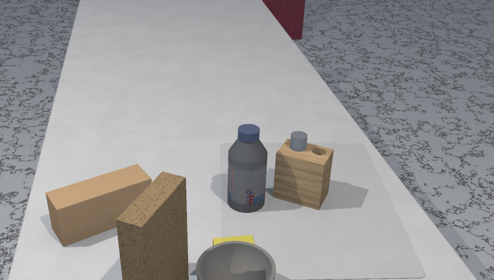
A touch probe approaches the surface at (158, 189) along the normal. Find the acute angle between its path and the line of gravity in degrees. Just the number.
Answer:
0
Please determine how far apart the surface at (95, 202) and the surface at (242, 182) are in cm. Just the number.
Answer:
19.9
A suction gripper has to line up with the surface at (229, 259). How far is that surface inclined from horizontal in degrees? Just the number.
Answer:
67
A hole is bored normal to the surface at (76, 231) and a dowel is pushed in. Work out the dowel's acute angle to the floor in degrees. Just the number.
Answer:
0
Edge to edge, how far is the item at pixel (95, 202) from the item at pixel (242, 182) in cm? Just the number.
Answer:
10.8
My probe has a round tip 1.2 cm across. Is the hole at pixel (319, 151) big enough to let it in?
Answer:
yes
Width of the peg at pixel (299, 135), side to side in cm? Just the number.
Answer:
2.4
